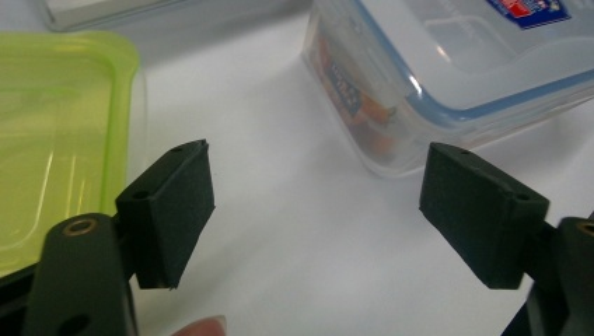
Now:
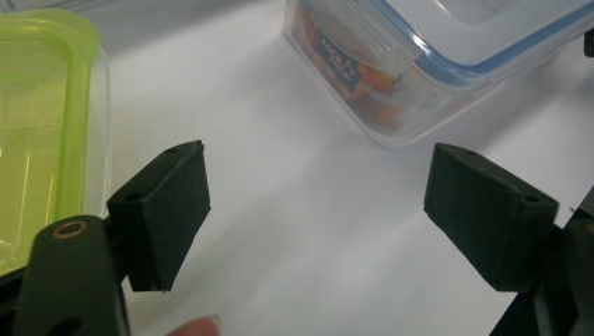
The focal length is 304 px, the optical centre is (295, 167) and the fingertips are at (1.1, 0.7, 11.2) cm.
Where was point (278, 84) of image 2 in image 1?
[292, 104]
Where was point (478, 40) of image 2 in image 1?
[470, 88]
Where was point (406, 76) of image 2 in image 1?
[399, 111]
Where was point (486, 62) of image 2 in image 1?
[474, 109]
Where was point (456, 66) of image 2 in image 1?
[443, 108]
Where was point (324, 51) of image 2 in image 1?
[333, 76]
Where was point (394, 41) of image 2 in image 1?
[389, 76]
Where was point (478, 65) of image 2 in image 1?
[465, 111]
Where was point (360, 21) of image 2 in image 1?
[363, 54]
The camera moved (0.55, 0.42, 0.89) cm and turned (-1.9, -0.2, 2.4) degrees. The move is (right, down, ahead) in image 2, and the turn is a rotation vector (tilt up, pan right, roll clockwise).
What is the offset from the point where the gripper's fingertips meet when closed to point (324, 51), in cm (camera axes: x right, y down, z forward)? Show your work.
Same point in image 1: (333, 76)
Lens distortion: small
Corrected for the turn = (333, 76) rotated by (1.9, 0.2, -2.4) degrees = (330, 63)
Parallax in y = 63 - 51 = 12 px
Pixels from centre = 63 - 167 = -104 px
Depth = (focal length * move down - pixels from centre * move ahead) / parallax = (304 * 0.42 - (-104) * 0.89) / 12 = (127.68 - (-92.56)) / 12 = 220.24 / 12 = 18.4 cm
Right of the camera = (x - centre x) * depth / focal length = (324 - 295) * 18.4 / 304 = 1.8 cm
Down from the camera = (y - centre y) * depth / focal length = (51 - 167) * 18.4 / 304 = -7.0 cm
Offset = (right, down, depth) - fingertips = (1.8, -7.0, 18.4) - (1.1, 0.7, 11.2) = (0.7, -7.7, 7.2) cm
If I closed now, would that point be between the fingertips? no
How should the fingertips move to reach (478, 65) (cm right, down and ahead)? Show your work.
Same point in image 1: (465, 111)
Lens distortion: too large to triangulate
Estimated depth ≈ 11.8 cm
Right of the camera = (x - centre x) * depth / focal length = (478 - 295) * 11.8 / 304 = 7.1 cm
Down from the camera = (y - centre y) * depth / focal length = (65 - 167) * 11.8 / 304 = -4.0 cm
Offset = (right, down, depth) - fingertips = (7.1, -4.0, 11.8) - (1.1, 0.7, 11.2) = (6.0, -4.7, 0.6) cm
If I closed now, would that point be between the fingertips? no
